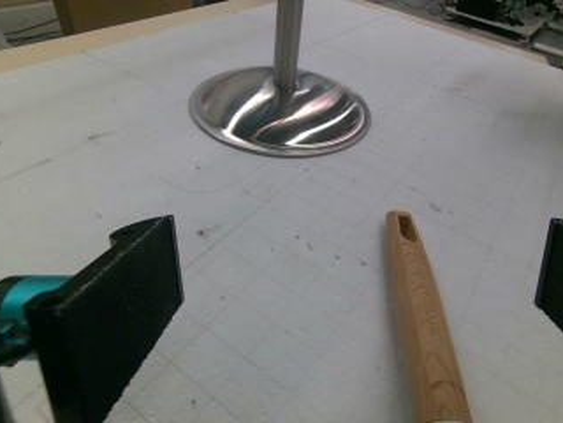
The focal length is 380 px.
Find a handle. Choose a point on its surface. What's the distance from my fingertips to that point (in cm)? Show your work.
Where the fingertips would meet: pixel (353, 237), depth ≈ 11.4 cm
Handle: pixel (435, 379), depth ≈ 14.5 cm
Ahead = object depth - fingertip depth = 14.5 - 11.4 = 3.1 cm
Right of the fingertips ≈ 3.4 cm
Down from the fingertips ≈ 5.6 cm
Straight-line distance = √(ahead² + right² + down²) = √(3.1² + 3.4² + 5.6²) = 7.2 cm
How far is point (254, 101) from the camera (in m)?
0.306
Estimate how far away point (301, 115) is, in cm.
30.3
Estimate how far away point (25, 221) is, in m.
0.197
